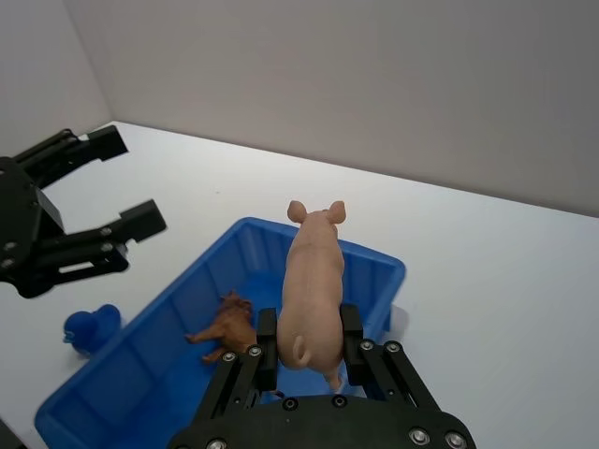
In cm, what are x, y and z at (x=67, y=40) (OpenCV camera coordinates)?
(-44.8, -35.9, 70.9)

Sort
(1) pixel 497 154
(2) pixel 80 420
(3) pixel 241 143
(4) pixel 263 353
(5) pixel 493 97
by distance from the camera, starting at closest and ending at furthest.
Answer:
(4) pixel 263 353 → (2) pixel 80 420 → (5) pixel 493 97 → (1) pixel 497 154 → (3) pixel 241 143

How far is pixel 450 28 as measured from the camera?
0.399 metres

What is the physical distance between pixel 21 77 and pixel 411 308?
2.551ft

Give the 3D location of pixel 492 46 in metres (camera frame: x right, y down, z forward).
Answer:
(0.206, -0.189, 0.387)

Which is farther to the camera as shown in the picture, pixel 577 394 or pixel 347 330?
pixel 577 394

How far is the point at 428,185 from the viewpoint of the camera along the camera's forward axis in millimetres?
505

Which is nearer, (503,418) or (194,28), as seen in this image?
(503,418)

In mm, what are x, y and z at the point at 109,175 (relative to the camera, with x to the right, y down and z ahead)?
(-329, -86, 637)

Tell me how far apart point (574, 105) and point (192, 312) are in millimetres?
434

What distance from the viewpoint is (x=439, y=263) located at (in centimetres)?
39.8

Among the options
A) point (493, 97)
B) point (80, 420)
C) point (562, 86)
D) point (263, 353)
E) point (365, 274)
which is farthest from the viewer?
point (493, 97)

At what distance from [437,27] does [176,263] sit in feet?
1.340

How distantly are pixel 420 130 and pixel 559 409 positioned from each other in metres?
0.337

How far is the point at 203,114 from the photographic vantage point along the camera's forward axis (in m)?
0.676

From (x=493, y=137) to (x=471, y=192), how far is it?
0.265 feet

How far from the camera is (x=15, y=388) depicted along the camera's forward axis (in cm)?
34.4

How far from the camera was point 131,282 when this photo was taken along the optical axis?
0.438 metres

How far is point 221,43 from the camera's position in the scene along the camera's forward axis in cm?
56.3

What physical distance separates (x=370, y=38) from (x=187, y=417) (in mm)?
449

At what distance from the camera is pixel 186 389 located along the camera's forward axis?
1.027 feet

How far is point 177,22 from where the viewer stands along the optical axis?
0.582 metres

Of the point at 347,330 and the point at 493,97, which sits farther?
the point at 493,97
